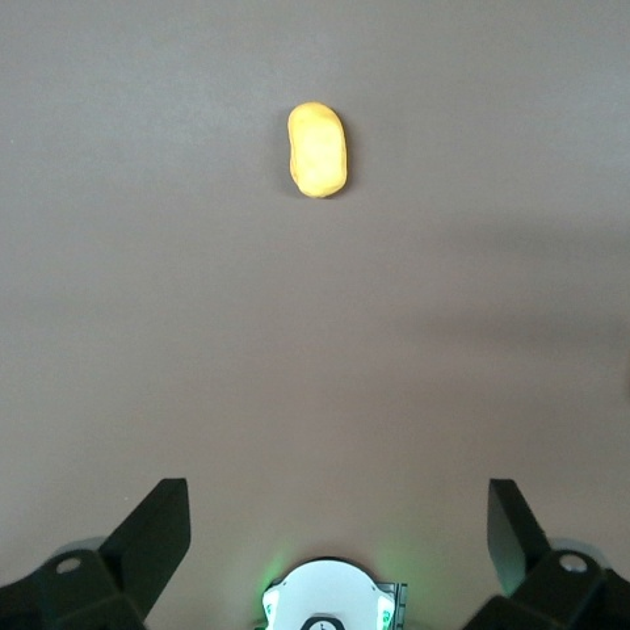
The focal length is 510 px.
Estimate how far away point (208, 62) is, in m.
0.520
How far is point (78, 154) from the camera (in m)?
0.550
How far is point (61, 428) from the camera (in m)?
0.653
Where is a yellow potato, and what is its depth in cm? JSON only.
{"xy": [316, 131], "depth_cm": 49.3}
